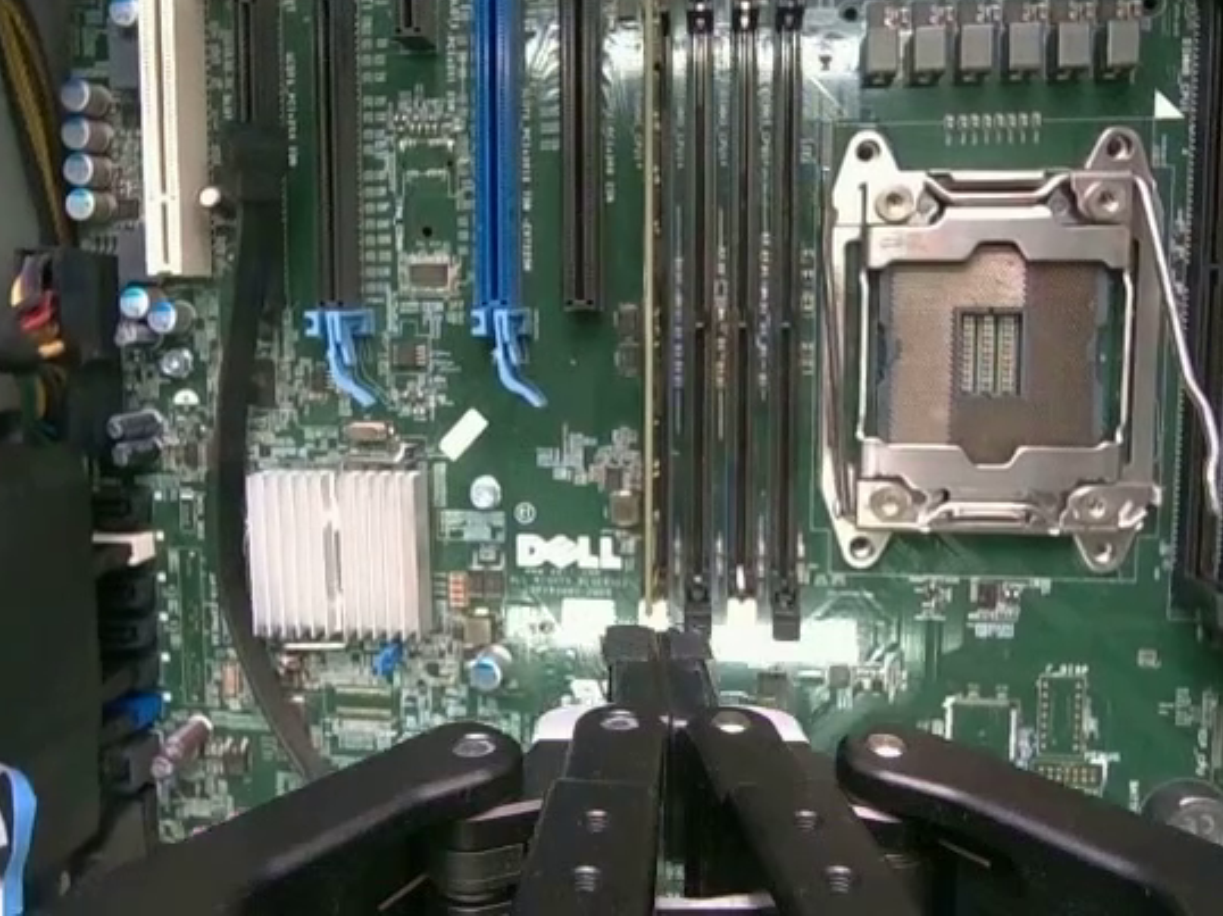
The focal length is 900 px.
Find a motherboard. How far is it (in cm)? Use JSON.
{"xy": [751, 178], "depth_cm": 21.1}
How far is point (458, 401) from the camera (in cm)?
22.5
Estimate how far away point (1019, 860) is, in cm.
8.7
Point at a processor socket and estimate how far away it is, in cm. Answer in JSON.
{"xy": [992, 296], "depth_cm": 20.6}
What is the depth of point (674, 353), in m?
0.216
